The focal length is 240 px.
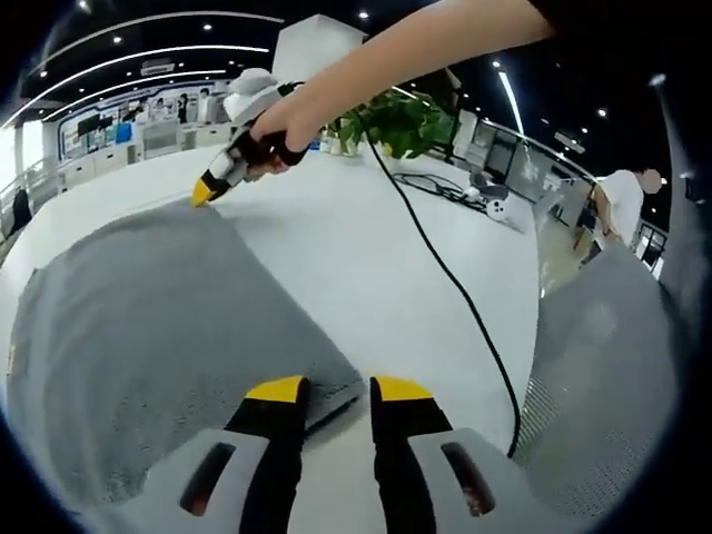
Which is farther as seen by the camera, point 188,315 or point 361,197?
point 361,197

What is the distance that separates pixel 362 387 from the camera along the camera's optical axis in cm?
13.9

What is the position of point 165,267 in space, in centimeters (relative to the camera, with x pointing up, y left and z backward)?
(0.3, 18.6, -18.9)

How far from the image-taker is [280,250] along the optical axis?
0.250 meters

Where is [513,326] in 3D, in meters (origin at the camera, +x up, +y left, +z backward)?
(-0.064, -0.191, -0.217)

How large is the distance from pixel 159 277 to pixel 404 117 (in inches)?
27.99

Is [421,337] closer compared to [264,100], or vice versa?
[421,337]

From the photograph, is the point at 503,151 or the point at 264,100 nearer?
the point at 264,100

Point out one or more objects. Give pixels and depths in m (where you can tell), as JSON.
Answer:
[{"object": "grey towel", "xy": [144, 334]}, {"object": "black cable", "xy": [450, 275]}, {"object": "white desk", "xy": [366, 245], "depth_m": 0.293}]

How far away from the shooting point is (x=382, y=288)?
9.04 inches

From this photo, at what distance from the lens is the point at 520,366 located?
0.560ft

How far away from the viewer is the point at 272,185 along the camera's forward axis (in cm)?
42.5

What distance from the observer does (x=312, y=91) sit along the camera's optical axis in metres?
0.187

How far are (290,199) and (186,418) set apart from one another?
34.9cm

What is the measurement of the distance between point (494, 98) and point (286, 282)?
243.02 inches

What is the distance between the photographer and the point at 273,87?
21.6 centimetres

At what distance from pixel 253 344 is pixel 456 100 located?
2.306 metres

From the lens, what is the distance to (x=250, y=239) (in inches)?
10.05
